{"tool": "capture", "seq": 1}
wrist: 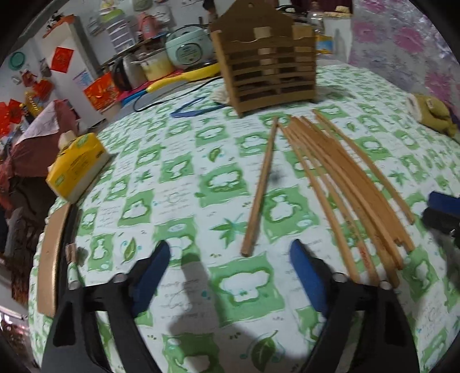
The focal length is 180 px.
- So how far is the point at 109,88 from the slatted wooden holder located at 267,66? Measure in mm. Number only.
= 1844
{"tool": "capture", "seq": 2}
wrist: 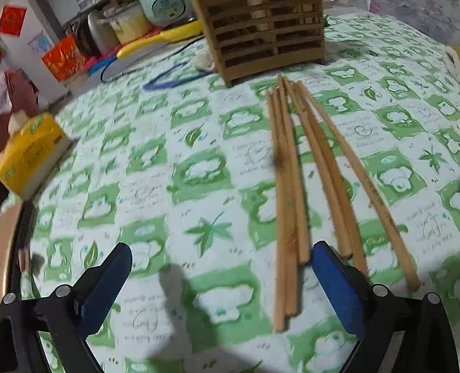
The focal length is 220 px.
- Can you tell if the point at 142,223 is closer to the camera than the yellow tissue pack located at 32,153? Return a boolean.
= True
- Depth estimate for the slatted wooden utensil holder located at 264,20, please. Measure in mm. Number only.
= 187
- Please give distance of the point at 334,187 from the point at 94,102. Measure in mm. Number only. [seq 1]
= 2123
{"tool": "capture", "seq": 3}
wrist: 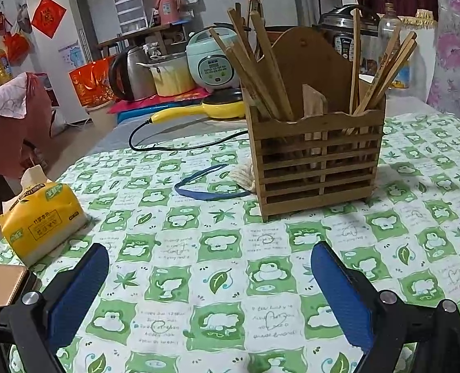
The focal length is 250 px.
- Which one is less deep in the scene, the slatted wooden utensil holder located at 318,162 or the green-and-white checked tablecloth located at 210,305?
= green-and-white checked tablecloth
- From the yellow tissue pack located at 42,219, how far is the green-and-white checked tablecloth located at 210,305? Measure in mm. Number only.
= 227
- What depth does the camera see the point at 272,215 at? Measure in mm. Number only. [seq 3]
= 287
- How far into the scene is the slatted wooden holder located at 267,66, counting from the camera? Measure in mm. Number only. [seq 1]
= 191
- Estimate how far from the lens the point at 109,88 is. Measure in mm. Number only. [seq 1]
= 1206
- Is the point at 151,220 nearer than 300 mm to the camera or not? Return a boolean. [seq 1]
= True
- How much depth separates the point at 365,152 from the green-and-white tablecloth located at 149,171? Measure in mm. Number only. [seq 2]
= 36
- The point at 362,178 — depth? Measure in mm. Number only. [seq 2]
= 131
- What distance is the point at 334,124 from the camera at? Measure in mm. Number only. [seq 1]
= 194
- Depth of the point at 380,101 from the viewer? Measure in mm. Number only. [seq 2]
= 172
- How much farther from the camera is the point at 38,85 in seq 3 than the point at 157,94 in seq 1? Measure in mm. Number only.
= 854
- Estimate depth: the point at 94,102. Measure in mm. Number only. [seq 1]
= 1248
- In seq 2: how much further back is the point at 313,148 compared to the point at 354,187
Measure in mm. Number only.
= 25
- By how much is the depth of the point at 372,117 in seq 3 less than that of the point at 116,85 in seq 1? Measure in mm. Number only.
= 418
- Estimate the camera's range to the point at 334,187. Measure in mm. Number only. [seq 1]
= 139
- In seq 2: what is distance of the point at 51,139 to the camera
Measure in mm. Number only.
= 225
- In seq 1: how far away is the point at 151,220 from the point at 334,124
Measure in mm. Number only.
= 248
